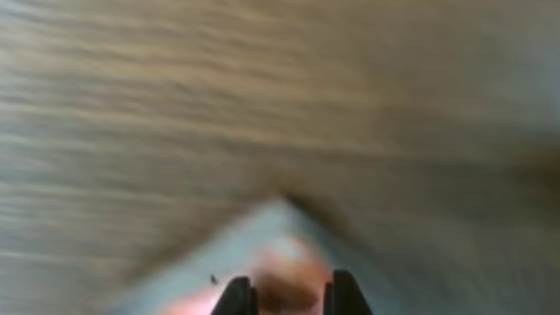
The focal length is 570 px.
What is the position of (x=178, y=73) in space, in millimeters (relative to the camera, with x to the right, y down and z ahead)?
(-23, -19, 127)

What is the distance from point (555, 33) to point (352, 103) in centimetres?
5.4

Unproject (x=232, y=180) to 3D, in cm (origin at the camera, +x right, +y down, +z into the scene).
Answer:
(-1.1, 0.5, 13.4)

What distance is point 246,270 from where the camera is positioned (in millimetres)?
137

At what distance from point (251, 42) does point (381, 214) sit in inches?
2.07

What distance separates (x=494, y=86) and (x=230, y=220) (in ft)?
0.236

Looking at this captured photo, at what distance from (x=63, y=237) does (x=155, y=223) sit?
2.1cm

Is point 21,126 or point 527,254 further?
point 527,254

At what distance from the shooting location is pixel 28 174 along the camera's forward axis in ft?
0.420

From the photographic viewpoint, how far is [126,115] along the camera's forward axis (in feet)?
0.419

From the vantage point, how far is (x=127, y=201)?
13.2 cm

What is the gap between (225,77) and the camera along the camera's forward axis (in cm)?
12.8

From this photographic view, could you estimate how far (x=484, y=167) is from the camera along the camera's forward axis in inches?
5.54

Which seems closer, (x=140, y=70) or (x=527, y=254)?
(x=140, y=70)

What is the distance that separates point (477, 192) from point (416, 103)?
0.028 metres

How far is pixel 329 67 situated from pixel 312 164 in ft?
0.077

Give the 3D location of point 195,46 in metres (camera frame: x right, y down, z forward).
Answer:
(-0.019, -0.025, 0.126)

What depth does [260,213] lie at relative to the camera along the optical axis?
13.6 centimetres

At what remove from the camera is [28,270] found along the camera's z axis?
0.133 metres

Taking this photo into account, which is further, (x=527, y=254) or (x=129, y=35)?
(x=527, y=254)

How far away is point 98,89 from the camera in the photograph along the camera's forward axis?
0.126 m
